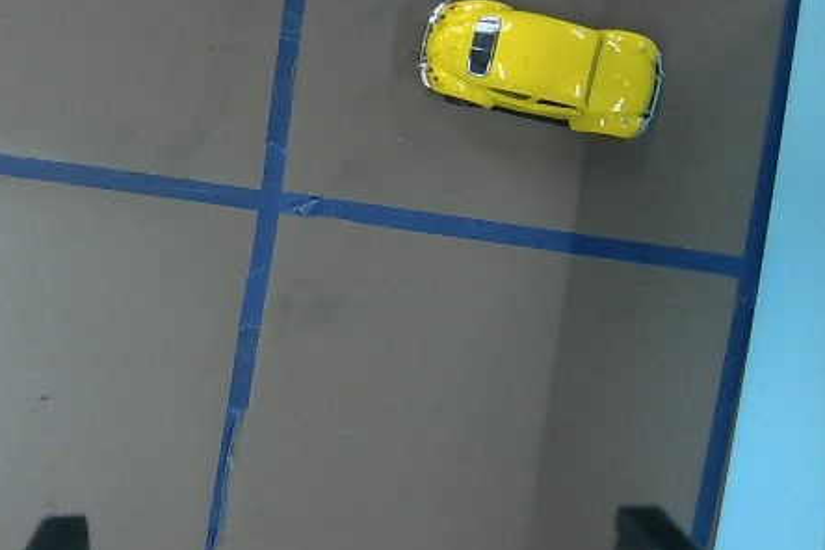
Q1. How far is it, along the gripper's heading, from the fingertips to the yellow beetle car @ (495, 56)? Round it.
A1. Estimated 9 in.

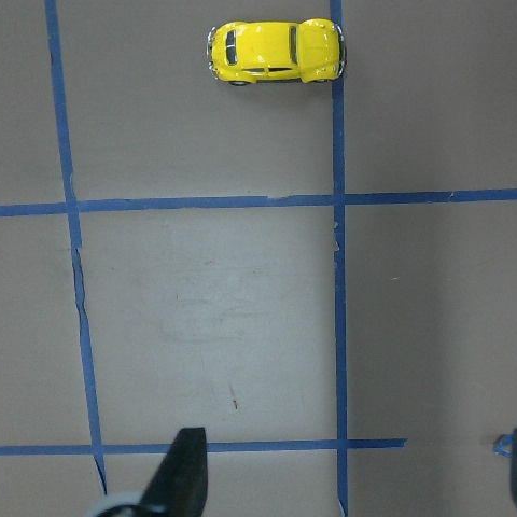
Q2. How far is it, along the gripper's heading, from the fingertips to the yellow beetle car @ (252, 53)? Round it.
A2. Estimated 10 in.

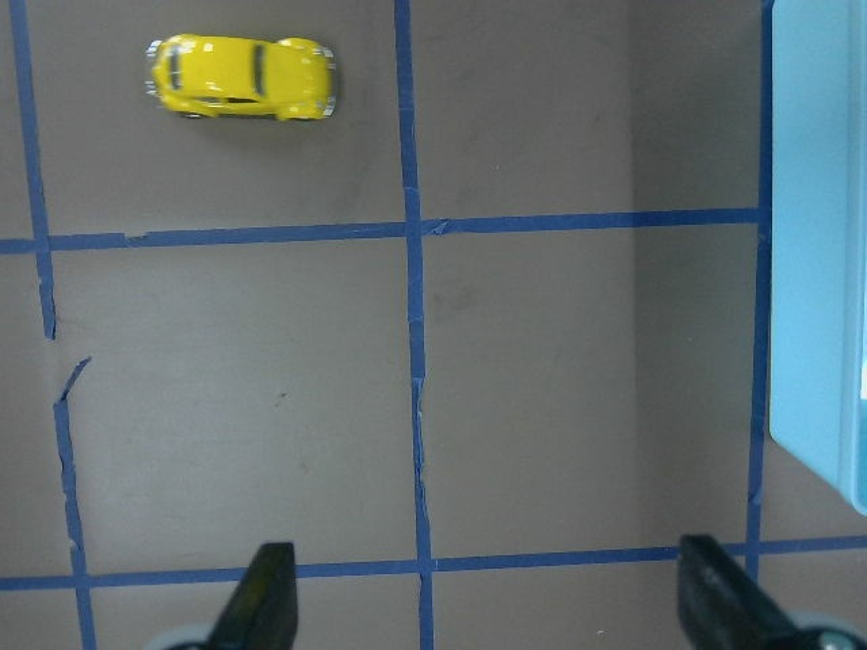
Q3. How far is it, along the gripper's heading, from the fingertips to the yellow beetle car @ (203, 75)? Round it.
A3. Estimated 9 in.

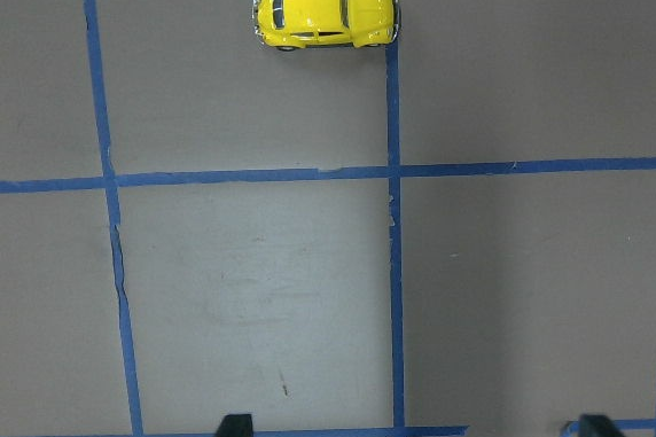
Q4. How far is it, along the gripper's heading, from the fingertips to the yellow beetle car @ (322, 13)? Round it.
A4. Estimated 10 in.

